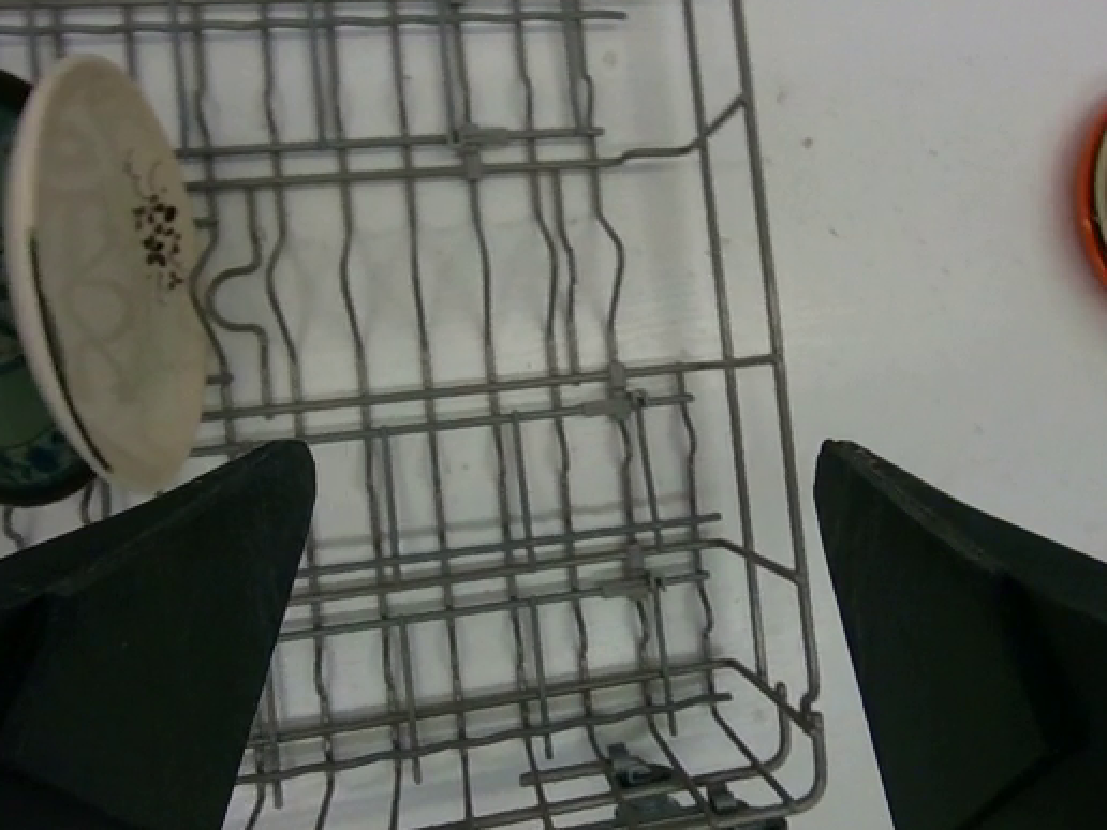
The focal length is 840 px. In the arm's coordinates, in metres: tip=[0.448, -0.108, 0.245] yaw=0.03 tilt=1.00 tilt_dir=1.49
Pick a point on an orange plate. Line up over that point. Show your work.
Orange plate: pixel (1088, 226)
Where the gripper would land: (490, 456)
Offset right in the image ≈ 0.306 m
Offset up in the image ≈ 0.118 m
Image right, in the arm's axes = (cos(yaw), sin(yaw)) = (cos(0.03), sin(0.03)) = (1.000, 0.030)
Image up, in the arm's axes = (-sin(yaw), cos(yaw)) = (-0.030, 1.000)
Move = offset right × image right + offset up × image up = 0.306 × (1.000, 0.030) + 0.118 × (-0.030, 1.000) = (0.302, 0.127) m
Target = tip + move = (0.448, -0.108) + (0.302, 0.127) = (0.750, 0.019) m
Length of the move = √(0.302² + 0.127²) = 0.328 m
Lined up to begin with (within 0.02 m)? 0.328 ≥ 0.02, so no
